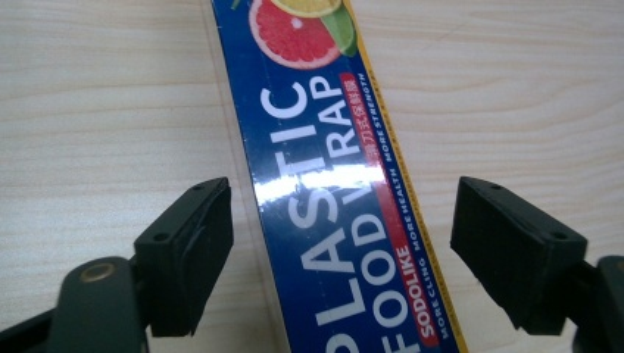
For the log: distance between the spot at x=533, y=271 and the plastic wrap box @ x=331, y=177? ~2.1 inches
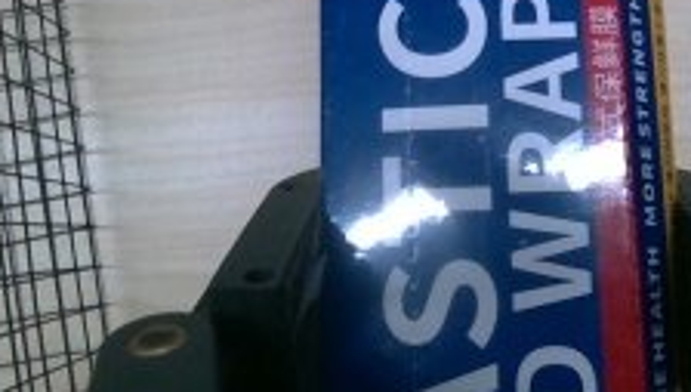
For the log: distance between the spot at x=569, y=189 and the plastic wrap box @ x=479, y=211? ~0.4 inches
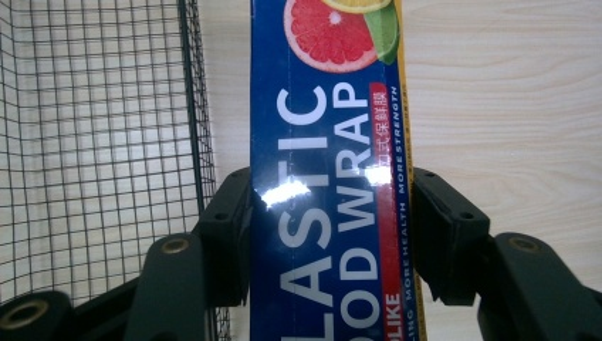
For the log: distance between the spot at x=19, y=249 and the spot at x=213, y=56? ~8.5 inches
